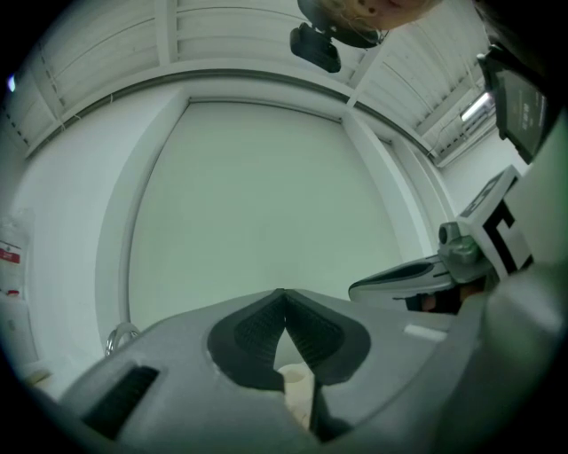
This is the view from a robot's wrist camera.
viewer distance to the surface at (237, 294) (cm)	44.8
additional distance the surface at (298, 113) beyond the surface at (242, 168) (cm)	42.4
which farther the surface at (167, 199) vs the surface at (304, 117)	surface at (304, 117)
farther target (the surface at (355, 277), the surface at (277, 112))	surface at (277, 112)
